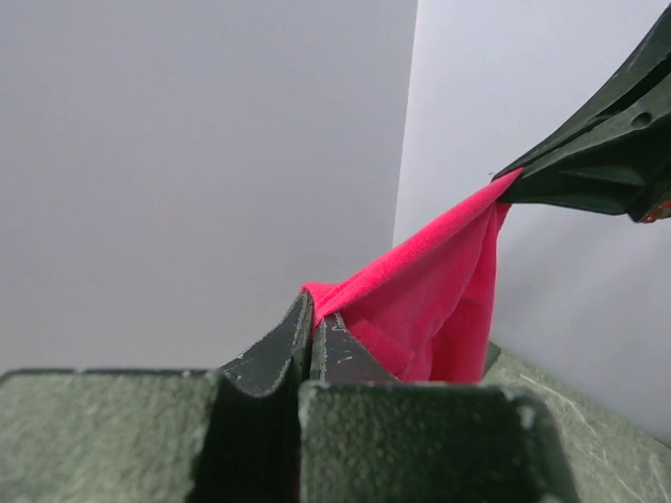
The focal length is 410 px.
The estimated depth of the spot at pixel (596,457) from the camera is 65.5 centimeters.
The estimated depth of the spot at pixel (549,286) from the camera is 74.6 centimeters.
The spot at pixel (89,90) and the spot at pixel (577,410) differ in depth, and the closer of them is the spot at pixel (89,90).
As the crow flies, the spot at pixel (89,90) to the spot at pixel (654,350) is 88.2 centimeters.
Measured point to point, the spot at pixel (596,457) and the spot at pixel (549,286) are 28.5 centimeters apart.
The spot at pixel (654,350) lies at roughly 65.3 centimeters from the camera.
